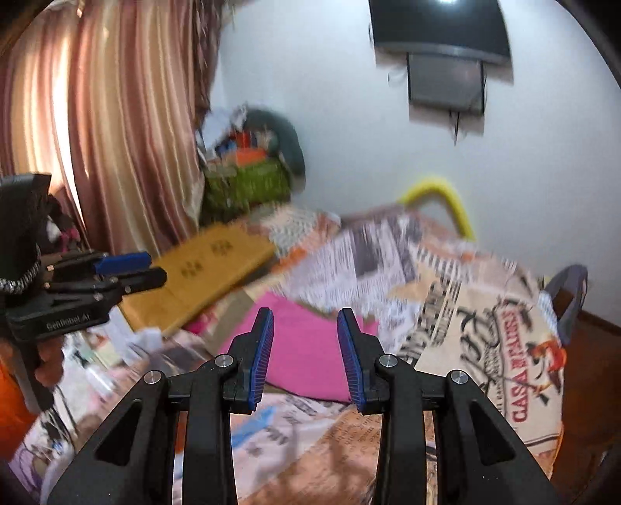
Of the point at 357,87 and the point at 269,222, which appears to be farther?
the point at 357,87

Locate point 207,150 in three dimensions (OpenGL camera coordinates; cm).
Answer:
(-68.5, 76.9, -149.9)

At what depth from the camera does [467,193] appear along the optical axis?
1.05m

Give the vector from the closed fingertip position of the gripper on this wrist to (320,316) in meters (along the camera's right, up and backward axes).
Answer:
(0.032, -0.079, -0.334)

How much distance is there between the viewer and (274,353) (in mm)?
393

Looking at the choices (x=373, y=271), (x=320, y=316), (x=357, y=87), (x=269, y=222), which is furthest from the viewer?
(x=357, y=87)

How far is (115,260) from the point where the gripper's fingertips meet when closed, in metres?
0.18

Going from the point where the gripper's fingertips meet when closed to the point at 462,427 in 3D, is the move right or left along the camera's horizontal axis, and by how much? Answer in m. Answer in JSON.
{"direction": "right", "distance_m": 0.044}

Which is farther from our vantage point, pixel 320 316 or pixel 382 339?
pixel 320 316

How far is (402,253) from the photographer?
550 millimetres

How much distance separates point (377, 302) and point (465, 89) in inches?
43.50

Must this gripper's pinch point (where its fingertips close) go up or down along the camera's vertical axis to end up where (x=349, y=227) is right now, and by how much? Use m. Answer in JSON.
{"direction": "up", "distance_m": 0.129}

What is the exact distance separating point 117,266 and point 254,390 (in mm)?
192

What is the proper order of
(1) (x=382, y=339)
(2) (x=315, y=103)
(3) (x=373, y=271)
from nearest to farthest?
(1) (x=382, y=339)
(3) (x=373, y=271)
(2) (x=315, y=103)

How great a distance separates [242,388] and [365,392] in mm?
40

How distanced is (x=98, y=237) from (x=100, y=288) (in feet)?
4.56

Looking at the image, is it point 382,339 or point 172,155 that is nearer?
point 382,339

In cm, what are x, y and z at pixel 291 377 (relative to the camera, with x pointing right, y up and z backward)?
(-1.9, -19.5, -35.3)

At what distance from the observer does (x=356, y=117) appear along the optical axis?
1.21 m

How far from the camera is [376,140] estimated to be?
1225 mm

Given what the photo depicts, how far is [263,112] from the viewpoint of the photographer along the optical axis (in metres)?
1.34

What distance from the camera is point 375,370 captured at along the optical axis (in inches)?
2.97

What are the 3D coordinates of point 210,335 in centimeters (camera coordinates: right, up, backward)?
(-18.1, -15.2, -42.6)

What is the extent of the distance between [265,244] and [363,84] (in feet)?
3.58

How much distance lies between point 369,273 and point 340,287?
0.08m

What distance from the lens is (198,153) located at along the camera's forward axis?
1.48m

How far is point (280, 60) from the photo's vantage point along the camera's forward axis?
123.9 centimetres
